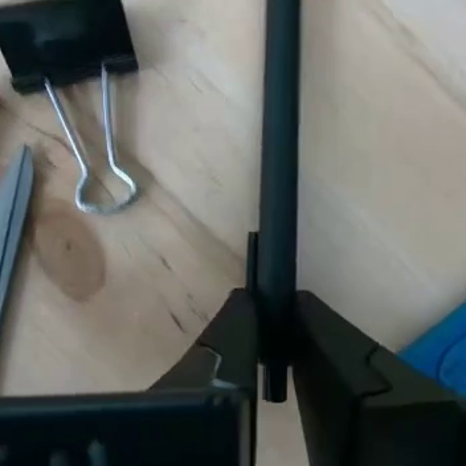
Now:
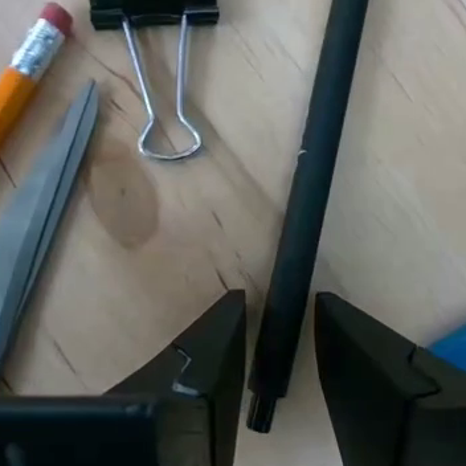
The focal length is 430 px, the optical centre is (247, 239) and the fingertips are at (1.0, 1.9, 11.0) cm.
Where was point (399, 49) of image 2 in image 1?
[327, 65]
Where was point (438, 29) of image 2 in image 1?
[365, 38]
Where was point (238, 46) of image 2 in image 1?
[164, 88]
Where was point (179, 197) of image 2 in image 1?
[123, 245]
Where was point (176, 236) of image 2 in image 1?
[126, 283]
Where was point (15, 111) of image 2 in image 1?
out of view
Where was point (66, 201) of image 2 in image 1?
[15, 263]
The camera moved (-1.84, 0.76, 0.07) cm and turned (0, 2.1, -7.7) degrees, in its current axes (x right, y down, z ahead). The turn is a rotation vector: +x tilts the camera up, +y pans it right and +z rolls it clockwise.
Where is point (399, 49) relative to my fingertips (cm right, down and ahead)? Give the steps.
Same point in image 1: (327, 65)
Lens distortion: small
Without the rotation = (327, 65) rotated by (0, -2.1, 7.7) degrees = (333, 77)
Parallax in x = 333 - 399 = -66 px
Pixels from centre = 333 - 247 = 86 px
Depth = (focal length * move right - pixels from centre * move ahead) / parallax = (430 * (-1.84) - 86 * 0.07) / (-66) = (-791.2 - 6.02) / (-66) = -797.22 / (-66) = 12.1 cm
Right of the camera = (x - centre x) * depth / focal length = (399 - 247) * 12.1 / 430 = 4.3 cm
Down from the camera = (y - centre y) * depth / focal length = (49 - 239) * 12.1 / 430 = -5.3 cm
From the fingertips = (right, down, depth) - fingertips = (4.3, -5.3, 12.1) - (1.0, 1.9, 11.0) = (3.3, -7.2, 1.1) cm
Would the fingertips close on that exact spot? no
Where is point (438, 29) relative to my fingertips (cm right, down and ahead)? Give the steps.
Same point in image 1: (365, 38)
Lens distortion: small
Without the rotation = (365, 38) rotated by (0, -2.1, 7.7) degrees = (374, 56)
Parallax in x = 374 - 438 = -64 px
Pixels from centre = 374 - 247 = 127 px
Depth = (focal length * move right - pixels from centre * move ahead) / parallax = (430 * (-1.84) - 127 * 0.07) / (-64) = (-791.2 - 8.89) / (-64) = -800.09 / (-64) = 12.5 cm
Right of the camera = (x - centre x) * depth / focal length = (438 - 247) * 12.5 / 430 = 5.6 cm
Down from the camera = (y - centre y) * depth / focal length = (29 - 239) * 12.5 / 430 = -6.1 cm
From the fingertips = (right, down, depth) - fingertips = (5.6, -6.1, 12.5) - (1.0, 1.9, 11.0) = (4.6, -8.0, 1.5) cm
Would the fingertips close on that exact spot? no
